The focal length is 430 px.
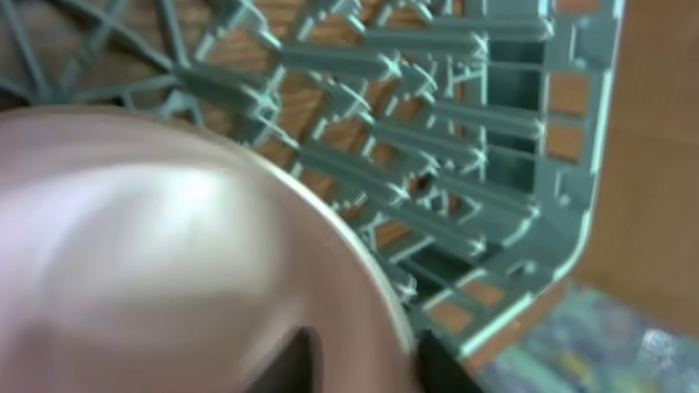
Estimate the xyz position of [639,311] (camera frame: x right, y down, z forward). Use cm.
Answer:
(33.5, 13.2, 48.4)

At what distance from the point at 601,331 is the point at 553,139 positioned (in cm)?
37.9

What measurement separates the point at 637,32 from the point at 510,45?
0.209 m

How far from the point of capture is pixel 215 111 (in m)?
0.204

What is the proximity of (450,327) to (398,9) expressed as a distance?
0.604 ft

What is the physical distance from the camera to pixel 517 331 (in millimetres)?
511

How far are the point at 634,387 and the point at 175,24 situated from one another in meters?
0.630

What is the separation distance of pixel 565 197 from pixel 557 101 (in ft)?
0.216

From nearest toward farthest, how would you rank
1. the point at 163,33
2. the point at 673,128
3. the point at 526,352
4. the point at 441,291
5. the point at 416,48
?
the point at 163,33 < the point at 416,48 < the point at 441,291 < the point at 673,128 < the point at 526,352

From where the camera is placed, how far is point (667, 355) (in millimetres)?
482

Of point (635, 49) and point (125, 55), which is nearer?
point (125, 55)

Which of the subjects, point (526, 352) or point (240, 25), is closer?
point (240, 25)

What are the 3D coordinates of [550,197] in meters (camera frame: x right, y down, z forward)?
(0.140, 0.001, 0.295)

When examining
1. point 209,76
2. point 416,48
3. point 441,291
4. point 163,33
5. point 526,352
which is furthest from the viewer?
point 526,352

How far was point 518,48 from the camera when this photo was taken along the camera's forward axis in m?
0.275

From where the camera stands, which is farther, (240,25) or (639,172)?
(639,172)

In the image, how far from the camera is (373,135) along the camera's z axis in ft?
0.850

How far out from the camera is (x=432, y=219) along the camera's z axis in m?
0.253

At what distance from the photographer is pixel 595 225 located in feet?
1.607

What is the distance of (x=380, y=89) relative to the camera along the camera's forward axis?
0.255m

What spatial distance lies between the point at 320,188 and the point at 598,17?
0.601ft

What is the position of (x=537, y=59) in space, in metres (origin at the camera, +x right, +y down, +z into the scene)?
(0.119, -0.087, 0.269)

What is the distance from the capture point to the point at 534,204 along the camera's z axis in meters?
0.274
